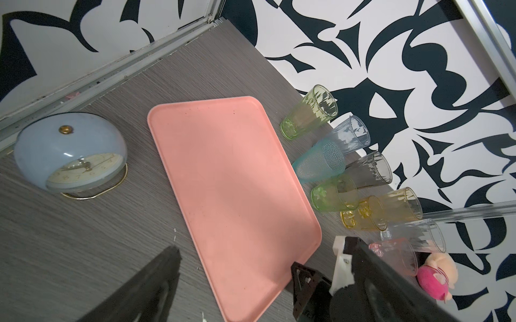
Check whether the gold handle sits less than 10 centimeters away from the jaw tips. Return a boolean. False
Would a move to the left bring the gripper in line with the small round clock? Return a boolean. True
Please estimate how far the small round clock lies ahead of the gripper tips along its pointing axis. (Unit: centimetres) 10.3 centimeters.
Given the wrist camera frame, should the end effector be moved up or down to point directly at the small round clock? Up.
